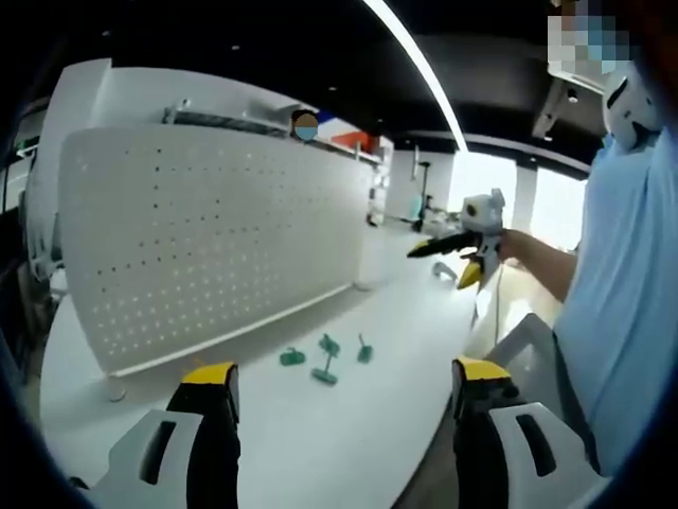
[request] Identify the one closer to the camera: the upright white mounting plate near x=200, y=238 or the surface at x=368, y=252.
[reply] the upright white mounting plate near x=200, y=238
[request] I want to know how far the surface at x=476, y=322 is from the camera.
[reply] 52.2 centimetres
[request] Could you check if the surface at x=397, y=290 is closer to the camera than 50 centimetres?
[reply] no
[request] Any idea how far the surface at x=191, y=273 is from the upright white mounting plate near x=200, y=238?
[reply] 5.7 centimetres
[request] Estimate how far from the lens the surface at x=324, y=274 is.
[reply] 57.8 centimetres
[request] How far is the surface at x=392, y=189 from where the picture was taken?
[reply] 516.3 centimetres
